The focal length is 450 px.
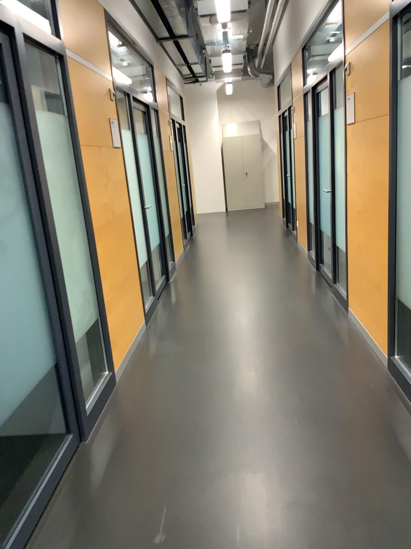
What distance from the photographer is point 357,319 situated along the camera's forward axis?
3.35 metres

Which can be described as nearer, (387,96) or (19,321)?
(19,321)

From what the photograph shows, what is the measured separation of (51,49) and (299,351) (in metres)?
2.47

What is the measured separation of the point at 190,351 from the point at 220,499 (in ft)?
5.18

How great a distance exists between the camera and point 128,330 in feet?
11.2

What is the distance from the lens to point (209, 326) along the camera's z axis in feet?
13.0

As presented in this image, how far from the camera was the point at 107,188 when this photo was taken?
326 centimetres

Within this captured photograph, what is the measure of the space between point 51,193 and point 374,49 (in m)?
2.05

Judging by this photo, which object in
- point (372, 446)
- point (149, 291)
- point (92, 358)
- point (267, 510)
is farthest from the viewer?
point (149, 291)

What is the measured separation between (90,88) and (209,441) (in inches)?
90.5

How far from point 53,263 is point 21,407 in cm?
90

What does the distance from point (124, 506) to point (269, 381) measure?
126cm

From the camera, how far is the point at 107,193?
10.7ft

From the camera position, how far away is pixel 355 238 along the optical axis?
3.23 metres

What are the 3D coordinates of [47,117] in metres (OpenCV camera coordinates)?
(-0.82, -0.79, 2.38)

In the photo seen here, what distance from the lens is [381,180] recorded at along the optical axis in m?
2.70

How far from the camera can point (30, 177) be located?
2053 mm

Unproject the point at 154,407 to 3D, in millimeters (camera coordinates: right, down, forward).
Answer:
(-303, 833, 2727)

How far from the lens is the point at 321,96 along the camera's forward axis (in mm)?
4688

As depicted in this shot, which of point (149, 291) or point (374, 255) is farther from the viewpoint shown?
point (149, 291)

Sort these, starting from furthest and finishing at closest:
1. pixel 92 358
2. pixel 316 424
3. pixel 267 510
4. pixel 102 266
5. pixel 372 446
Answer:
pixel 102 266 > pixel 92 358 > pixel 316 424 > pixel 372 446 > pixel 267 510

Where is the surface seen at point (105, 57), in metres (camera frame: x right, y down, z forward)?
(-0.75, -1.58, 3.42)

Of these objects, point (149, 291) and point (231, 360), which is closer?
point (231, 360)
